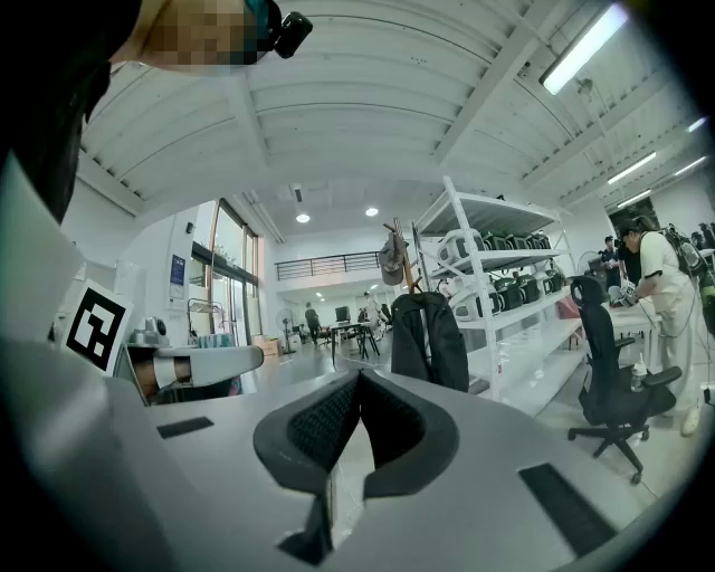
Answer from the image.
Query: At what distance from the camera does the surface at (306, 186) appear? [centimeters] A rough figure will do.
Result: ~421 centimeters
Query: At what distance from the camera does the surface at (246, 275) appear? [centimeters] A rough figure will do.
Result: ~467 centimeters
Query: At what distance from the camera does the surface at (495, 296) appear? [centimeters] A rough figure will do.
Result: ~105 centimeters
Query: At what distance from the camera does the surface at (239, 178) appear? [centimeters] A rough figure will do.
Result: ~132 centimeters
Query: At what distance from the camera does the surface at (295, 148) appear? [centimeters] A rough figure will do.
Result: ~134 centimeters
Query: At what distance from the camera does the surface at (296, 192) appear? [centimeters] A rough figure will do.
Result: ~436 centimeters
